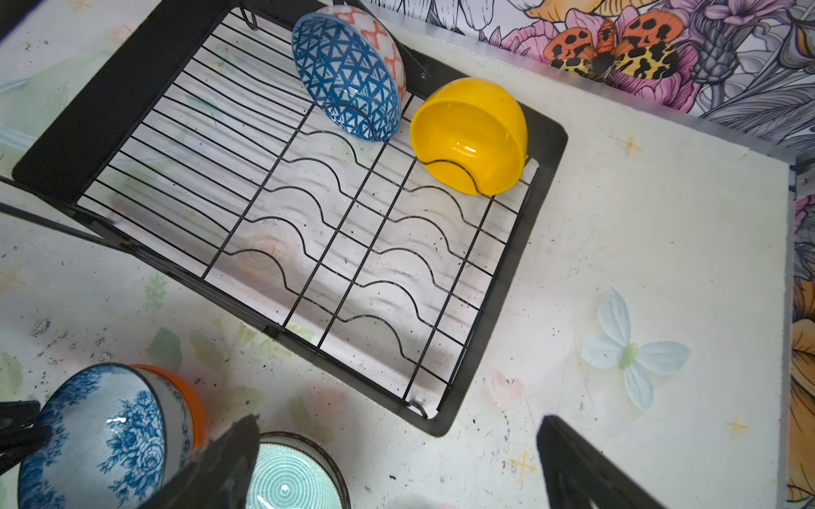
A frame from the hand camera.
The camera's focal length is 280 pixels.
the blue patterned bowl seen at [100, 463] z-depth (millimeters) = 227
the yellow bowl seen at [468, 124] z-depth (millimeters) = 270
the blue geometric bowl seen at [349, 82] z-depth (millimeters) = 309
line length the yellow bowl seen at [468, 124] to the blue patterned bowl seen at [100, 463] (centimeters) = 41
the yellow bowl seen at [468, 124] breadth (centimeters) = 10
